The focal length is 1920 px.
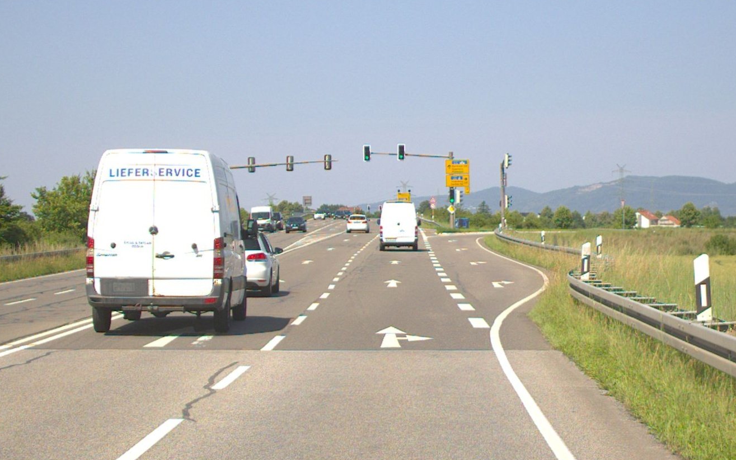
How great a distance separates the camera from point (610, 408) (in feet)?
54.9

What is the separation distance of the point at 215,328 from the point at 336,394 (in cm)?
1128

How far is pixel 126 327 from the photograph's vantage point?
2897 cm

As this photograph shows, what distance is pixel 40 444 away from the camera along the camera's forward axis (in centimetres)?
1375

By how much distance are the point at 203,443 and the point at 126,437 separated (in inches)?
25.0

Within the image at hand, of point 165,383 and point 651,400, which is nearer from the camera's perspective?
point 651,400

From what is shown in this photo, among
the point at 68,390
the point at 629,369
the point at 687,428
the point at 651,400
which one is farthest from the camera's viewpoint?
the point at 629,369

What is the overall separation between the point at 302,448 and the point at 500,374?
6.88 meters

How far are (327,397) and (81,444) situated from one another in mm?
4144

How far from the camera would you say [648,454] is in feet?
43.9

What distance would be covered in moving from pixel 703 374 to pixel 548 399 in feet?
5.43

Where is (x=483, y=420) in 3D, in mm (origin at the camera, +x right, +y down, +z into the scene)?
(943, 1544, 15586)

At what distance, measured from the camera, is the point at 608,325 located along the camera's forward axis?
2541 cm

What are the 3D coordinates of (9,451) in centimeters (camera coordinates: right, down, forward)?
(-248, 152, 1331)

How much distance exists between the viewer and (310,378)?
784 inches

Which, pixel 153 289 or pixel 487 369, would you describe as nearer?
pixel 487 369

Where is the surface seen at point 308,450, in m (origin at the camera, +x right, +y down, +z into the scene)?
(-0.42, 1.54, 13.49)

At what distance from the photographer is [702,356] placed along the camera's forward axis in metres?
16.6

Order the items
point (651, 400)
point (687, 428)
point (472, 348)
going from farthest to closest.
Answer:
point (472, 348)
point (651, 400)
point (687, 428)

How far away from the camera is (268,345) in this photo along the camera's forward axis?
82.3 ft

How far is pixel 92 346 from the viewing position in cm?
2488

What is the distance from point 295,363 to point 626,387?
16.7ft

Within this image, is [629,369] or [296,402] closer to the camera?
[296,402]
